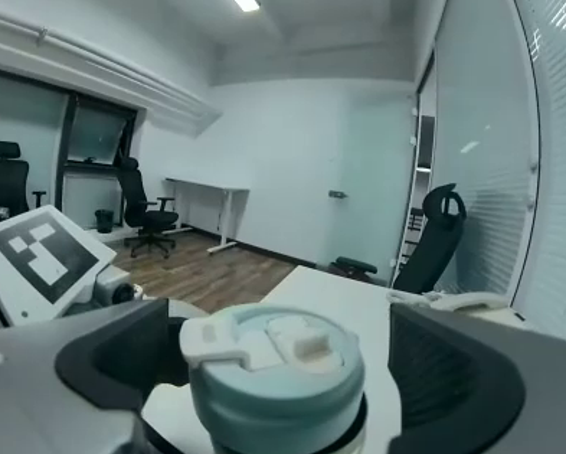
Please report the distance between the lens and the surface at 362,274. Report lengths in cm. About 116.5 centimeters.
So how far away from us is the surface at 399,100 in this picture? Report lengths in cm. About 204.2 centimeters.
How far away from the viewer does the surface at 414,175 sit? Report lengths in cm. About 211.0 centimeters.
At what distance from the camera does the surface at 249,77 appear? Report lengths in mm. About 2738 millimeters.
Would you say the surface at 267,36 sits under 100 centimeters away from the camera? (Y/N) N.
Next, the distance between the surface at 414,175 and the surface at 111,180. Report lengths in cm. About 380.9 centimeters.
